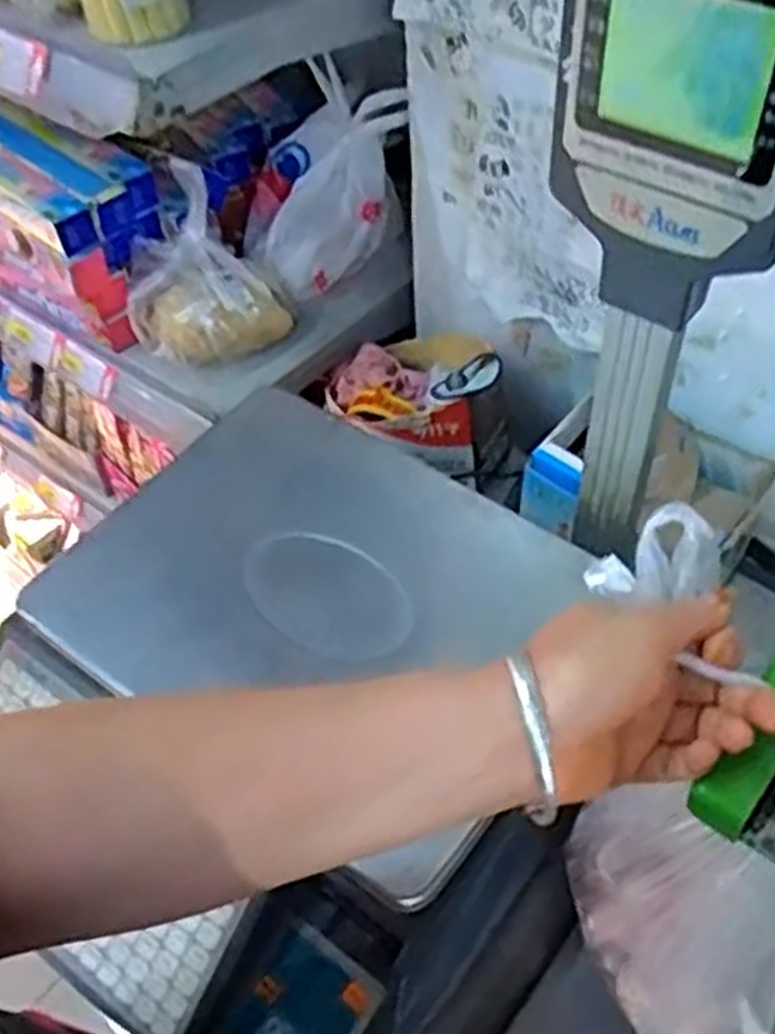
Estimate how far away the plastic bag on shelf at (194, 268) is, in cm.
85.5
